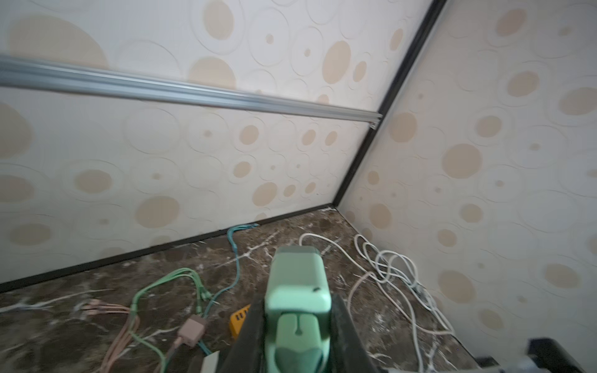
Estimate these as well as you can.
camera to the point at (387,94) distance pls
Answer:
roughly 807 millimeters
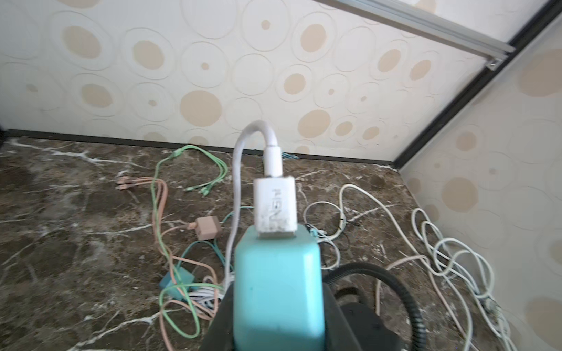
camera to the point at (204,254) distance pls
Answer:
roughly 480 millimeters
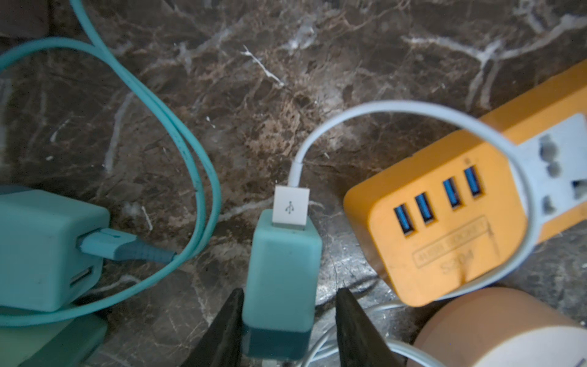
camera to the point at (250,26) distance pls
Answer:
roughly 99 millimeters
